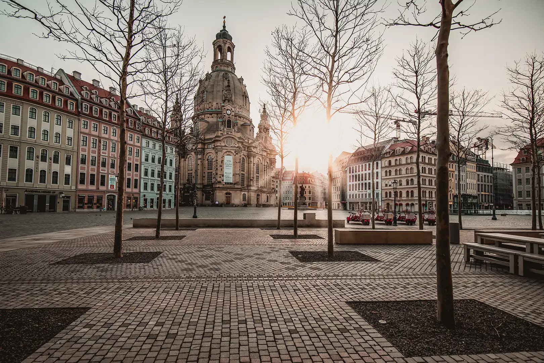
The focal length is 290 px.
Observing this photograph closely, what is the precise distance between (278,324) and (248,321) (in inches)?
18.9

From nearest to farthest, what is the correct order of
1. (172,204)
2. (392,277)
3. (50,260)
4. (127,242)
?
(392,277) → (50,260) → (127,242) → (172,204)

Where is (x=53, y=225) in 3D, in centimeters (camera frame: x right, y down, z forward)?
(-1656, 335, 2228)

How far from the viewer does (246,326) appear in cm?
448

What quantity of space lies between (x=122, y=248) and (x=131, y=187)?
177 ft

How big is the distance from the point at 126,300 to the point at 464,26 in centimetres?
826

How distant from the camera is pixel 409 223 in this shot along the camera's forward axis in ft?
93.4

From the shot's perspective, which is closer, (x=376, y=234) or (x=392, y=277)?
(x=392, y=277)

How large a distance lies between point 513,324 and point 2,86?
5321cm

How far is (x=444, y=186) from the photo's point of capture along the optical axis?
4727mm

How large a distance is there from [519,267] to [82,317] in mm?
10434

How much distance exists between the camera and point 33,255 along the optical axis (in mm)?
10164

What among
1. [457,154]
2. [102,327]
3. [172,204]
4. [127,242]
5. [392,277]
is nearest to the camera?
[102,327]

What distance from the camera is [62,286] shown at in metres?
6.56

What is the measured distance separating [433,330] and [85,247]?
12541mm

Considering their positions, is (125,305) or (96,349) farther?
(125,305)

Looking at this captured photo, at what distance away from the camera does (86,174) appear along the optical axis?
49.0 metres

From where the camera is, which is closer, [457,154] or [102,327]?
[102,327]

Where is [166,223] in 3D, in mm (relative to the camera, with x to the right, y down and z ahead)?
(-7607, 3011, 21141)

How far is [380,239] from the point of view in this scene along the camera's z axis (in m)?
13.9

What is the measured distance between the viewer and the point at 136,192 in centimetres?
6053

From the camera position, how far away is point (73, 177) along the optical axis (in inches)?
1850

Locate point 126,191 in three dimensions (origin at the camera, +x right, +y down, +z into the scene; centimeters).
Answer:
(-2834, 199, 5700)
